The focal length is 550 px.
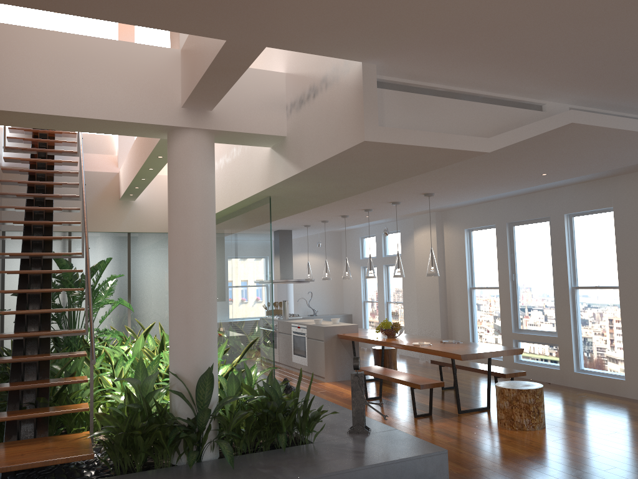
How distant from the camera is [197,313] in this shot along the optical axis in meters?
3.68

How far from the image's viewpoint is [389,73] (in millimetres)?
3225

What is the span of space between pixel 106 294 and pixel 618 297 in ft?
20.8

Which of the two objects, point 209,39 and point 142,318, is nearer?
point 209,39

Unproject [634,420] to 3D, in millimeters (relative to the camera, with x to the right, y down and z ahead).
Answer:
(3245, 1855, 5682)

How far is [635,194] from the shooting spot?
6618 millimetres

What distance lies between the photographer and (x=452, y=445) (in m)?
5.01

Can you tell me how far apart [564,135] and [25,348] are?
440cm

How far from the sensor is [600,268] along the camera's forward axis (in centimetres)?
717

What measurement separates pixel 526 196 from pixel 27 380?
683cm

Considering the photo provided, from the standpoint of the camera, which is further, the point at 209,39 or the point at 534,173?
the point at 534,173

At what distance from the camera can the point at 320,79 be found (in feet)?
11.6

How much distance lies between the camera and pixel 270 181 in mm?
4346

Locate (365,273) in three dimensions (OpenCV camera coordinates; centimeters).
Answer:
(106, 78, 1265)

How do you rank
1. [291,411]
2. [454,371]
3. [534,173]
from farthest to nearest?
1. [454,371]
2. [534,173]
3. [291,411]

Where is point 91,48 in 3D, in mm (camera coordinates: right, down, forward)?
(-1443, -1210, 3511)

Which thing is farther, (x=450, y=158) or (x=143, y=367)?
(x=143, y=367)

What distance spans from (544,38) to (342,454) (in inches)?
109

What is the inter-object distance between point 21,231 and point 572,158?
254 inches

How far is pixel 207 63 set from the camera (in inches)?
121

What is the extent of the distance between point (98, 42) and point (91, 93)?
35 cm

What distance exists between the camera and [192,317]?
3665 mm

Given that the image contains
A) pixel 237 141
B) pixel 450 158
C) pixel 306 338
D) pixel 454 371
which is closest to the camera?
pixel 450 158
